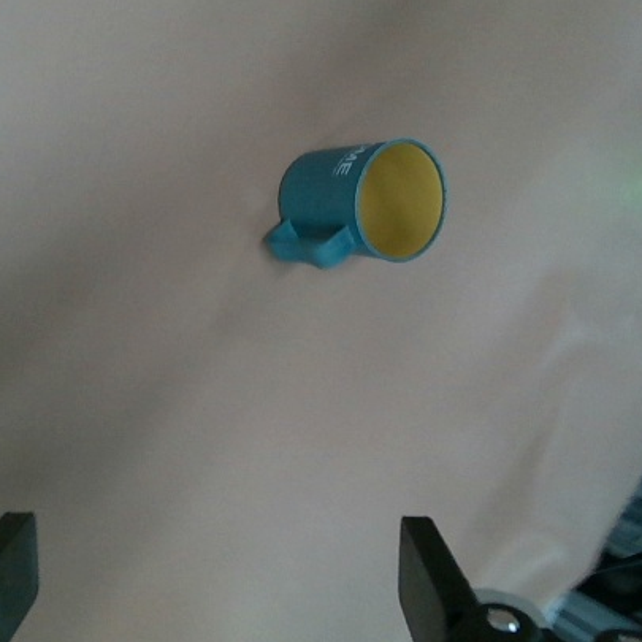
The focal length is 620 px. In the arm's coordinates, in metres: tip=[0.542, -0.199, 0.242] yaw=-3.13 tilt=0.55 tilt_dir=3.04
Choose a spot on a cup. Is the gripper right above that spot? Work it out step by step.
Cup: at (351, 217)
Where the gripper would land: (24, 346)
Gap right in the picture ≈ 0.189 m
Gap up in the picture ≈ 0.075 m
Picture right, in the arm's axes = (cos(yaw), sin(yaw)) = (cos(-3.13), sin(-3.13)) = (-1.000, -0.012)
Picture up, in the arm's axes = (-sin(yaw), cos(yaw)) = (0.012, -1.000)
Move = gap right × picture right + gap up × picture up = 0.189 × (-1.000, -0.012) + 0.075 × (0.012, -1.000) = (-0.188, -0.077) m
Goal = tip + move = (0.542, -0.199) + (-0.188, -0.077) = (0.354, -0.276) m
Length of the move = √((-0.188)² + (-0.077)²) = 0.203 m
Lined up (within 0.02 m)? 0.203 ≥ 0.02, so no
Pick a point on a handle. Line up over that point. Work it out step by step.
Handle: at (287, 244)
Where the gripper would land: (24, 346)
Gap right in the picture ≈ 0.181 m
Gap up in the picture ≈ 0.056 m
Picture right, in the arm's axes = (cos(yaw), sin(yaw)) = (cos(-3.13), sin(-3.13)) = (-1.000, -0.012)
Picture up, in the arm's axes = (-sin(yaw), cos(yaw)) = (0.012, -1.000)
Move = gap right × picture right + gap up × picture up = 0.181 × (-1.000, -0.012) + 0.056 × (0.012, -1.000) = (-0.180, -0.058) m
Goal = tip + move = (0.542, -0.199) + (-0.180, -0.058) = (0.362, -0.257) m
Length of the move = √((-0.180)² + (-0.058)²) = 0.189 m
Lined up before the move (within 0.02 m)? 0.189 ≥ 0.02, so no
